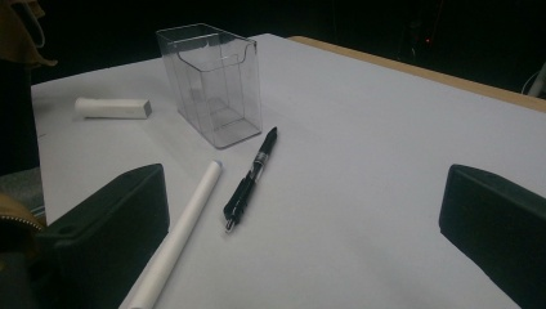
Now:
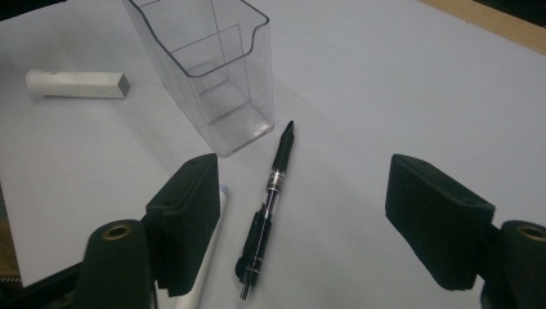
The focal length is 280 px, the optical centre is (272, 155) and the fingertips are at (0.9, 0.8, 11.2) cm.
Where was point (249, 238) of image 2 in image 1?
[236, 192]
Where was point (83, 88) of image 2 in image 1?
[116, 109]
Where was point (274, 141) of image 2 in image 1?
[261, 139]
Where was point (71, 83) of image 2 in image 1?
[108, 105]
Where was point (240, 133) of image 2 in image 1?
[234, 135]
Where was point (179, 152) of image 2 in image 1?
[185, 147]
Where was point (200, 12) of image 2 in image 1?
[211, 50]
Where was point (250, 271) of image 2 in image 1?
[235, 209]
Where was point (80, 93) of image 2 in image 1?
[114, 114]
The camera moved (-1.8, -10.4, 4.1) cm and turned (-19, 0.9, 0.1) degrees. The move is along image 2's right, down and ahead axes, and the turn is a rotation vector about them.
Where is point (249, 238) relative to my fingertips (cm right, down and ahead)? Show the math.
Match in image 1: (236, 192)
Lens distortion: small
With the camera's turn undone = (236, 192) rotated by (19, -0.9, -0.1) degrees = (231, 98)
Shift in y = 98 - 238 = -140 px
Pixels from centre = 98 - 155 = -57 px
Depth = (focal length * move down - pixels from centre * move ahead) / shift = (280 * (-10.4) - (-57) * 4.1) / (-140) = (-2912 - (-233.7)) / (-140) = -2678.3 / (-140) = 19.1 cm
Right of the camera = (x - centre x) * depth / focal length = (249 - 272) * 19.1 / 280 = -1.6 cm
Down from the camera = (y - centre y) * depth / focal length = (238 - 155) * 19.1 / 280 = 5.7 cm
From the fingertips = (right, down, depth) - fingertips = (-1.6, 5.7, 19.1) - (0.9, 0.8, 11.2) = (-2.5, 4.9, 7.9) cm
Between the fingers? no
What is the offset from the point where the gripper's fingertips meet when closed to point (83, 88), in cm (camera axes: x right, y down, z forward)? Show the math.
Match in image 1: (116, 109)
Lens distortion: small
With the camera's turn undone = (116, 109) rotated by (19, -0.9, -0.1) degrees = (91, 3)
Shift in y = 3 - 88 = -85 px
Pixels from centre = 3 - 155 = -152 px
Depth = (focal length * move down - pixels from centre * move ahead) / shift = (280 * (-10.4) - (-152) * 4.1) / (-85) = (-2912 - (-623.2)) / (-85) = -2288.8 / (-85) = 26.9 cm
Right of the camera ≈ -18.4 cm
Down from the camera ≈ -6.5 cm
From the fingertips = (right, down, depth) - fingertips = (-18.4, -6.5, 26.9) - (0.9, 0.8, 11.2) = (-19.3, -7.3, 15.7) cm
Between the fingers? no
